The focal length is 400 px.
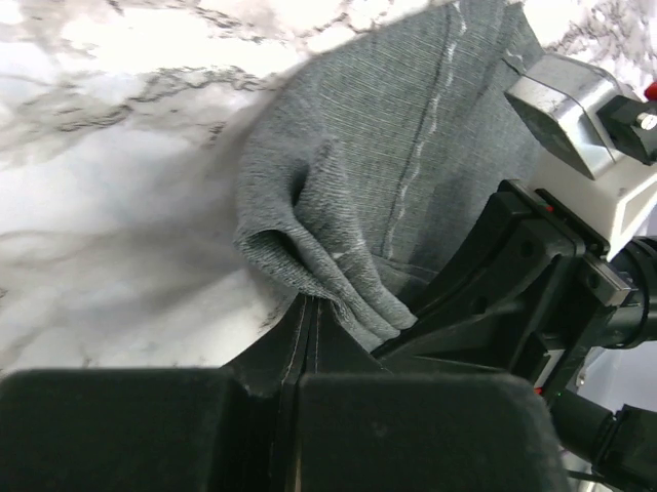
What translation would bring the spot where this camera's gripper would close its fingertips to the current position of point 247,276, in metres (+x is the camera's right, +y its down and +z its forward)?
(-0.029, -0.008, 0.021)

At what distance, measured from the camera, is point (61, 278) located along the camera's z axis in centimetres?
12.6

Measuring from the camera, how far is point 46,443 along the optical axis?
30 millimetres

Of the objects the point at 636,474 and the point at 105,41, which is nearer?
the point at 105,41

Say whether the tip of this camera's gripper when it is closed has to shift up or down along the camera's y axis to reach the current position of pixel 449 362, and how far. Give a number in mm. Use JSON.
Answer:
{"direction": "down", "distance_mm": 39}

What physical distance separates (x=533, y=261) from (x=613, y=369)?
672 mm

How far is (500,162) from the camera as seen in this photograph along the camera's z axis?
26.8cm

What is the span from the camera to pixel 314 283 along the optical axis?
5.69 inches

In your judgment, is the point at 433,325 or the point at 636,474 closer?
the point at 433,325

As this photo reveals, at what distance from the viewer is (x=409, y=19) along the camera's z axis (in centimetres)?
18.4

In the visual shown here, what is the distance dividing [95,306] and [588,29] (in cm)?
37.0

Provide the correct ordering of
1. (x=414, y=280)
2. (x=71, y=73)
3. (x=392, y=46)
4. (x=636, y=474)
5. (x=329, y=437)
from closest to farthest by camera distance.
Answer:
(x=329, y=437) < (x=71, y=73) < (x=392, y=46) < (x=414, y=280) < (x=636, y=474)

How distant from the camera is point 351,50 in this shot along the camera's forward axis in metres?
0.17

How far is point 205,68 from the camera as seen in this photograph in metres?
0.14

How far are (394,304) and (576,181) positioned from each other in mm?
96

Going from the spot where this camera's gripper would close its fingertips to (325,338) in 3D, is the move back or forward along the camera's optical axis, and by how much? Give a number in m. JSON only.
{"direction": "back", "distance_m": 0.052}

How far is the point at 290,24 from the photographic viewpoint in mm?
151

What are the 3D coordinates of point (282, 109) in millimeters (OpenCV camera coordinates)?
(-18, -53, 148)

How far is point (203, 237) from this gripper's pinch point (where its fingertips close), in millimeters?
49

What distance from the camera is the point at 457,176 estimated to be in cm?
24.1

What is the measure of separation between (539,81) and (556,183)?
0.05 metres

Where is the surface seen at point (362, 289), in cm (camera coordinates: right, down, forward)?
(1.3, 1.6, 16.8)

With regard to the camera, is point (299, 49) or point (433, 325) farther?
point (433, 325)

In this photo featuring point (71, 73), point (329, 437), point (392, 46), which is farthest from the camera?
point (392, 46)

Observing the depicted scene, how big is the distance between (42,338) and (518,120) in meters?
0.28

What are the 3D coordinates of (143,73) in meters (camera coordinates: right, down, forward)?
(-0.059, -0.056, 0.125)
